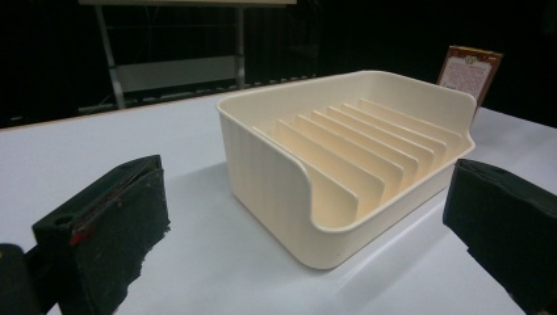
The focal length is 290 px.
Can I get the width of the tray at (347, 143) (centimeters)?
23.4
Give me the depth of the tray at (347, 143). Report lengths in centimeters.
25.0
